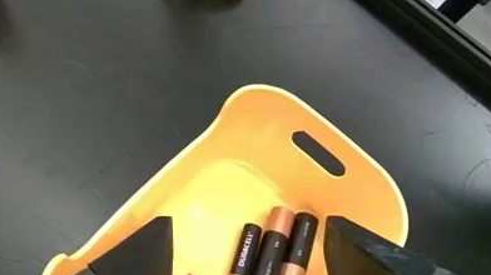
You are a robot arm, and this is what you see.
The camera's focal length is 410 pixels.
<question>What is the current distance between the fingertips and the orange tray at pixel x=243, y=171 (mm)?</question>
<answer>120 mm</answer>
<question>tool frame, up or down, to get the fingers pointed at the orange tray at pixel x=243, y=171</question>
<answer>down</answer>
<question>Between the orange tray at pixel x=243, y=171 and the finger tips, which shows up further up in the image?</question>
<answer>the orange tray at pixel x=243, y=171</answer>
